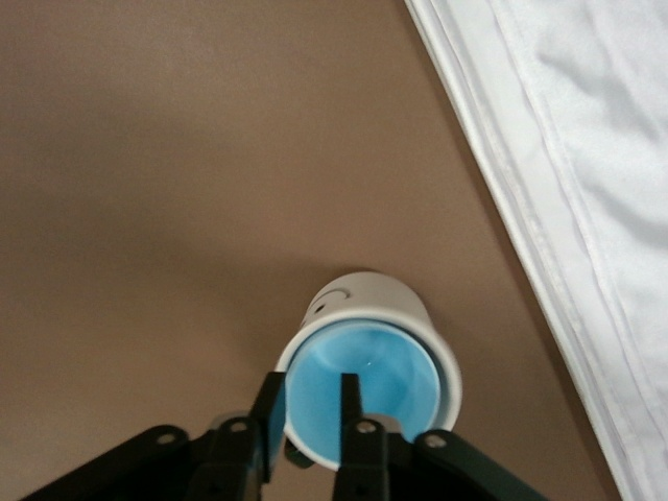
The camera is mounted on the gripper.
(1) What's the distance from the claw tips to the white mug near <370, 299>? Tell me briefly.
Solution: The fingertips are 5.6 centimeters from the white mug near <370, 299>.
